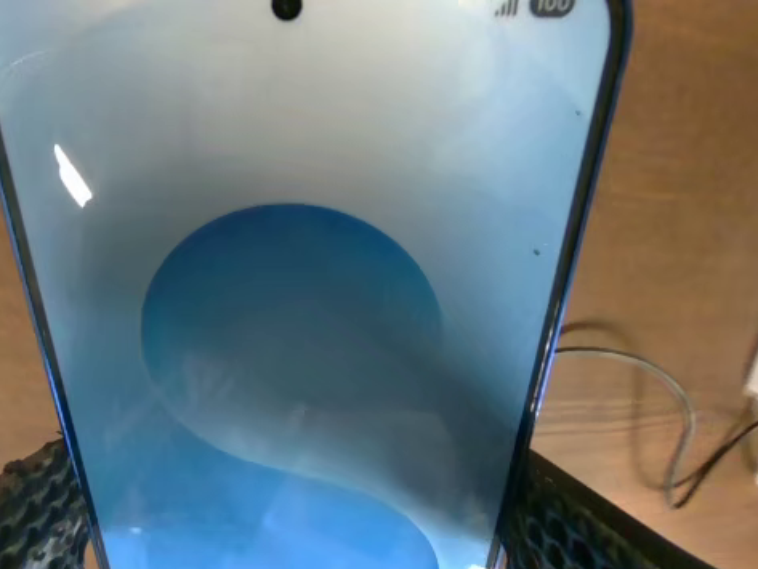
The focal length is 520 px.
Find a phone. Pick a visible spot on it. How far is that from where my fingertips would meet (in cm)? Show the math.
Where the fingertips would meet: at (300, 473), depth ≈ 9.5 cm
Phone: at (295, 169), depth ≈ 6.5 cm
Forward = object depth - fingertip depth = 6.5 - 9.5 = -3.0 cm
Right of the fingertips ≈ 0.0 cm
Down from the fingertips ≈ -4.9 cm
Distance = √(forward² + right² + down²) = √((-3.0)² + 0.0² + (-4.9)²) = 5.7 cm
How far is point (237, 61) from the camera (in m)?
0.060
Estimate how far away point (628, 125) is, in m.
0.321
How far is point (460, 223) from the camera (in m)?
0.068
